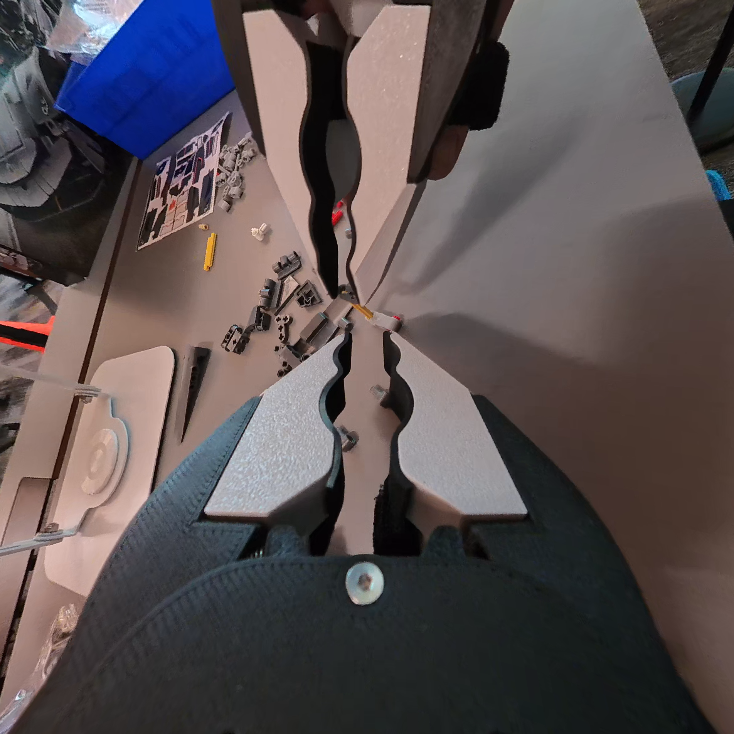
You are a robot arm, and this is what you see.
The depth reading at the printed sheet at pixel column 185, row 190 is 39.0 cm.
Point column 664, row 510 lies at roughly 11.8 cm from the camera.
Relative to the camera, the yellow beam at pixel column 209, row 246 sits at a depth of 32.4 cm.
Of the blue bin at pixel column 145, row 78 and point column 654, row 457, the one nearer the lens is point column 654, row 457.
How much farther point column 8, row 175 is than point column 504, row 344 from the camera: 24.5 cm.
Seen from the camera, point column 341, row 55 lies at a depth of 11.5 cm.
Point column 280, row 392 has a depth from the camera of 9.6 cm.
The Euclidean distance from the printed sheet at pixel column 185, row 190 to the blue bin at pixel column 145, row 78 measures 14.0 cm.
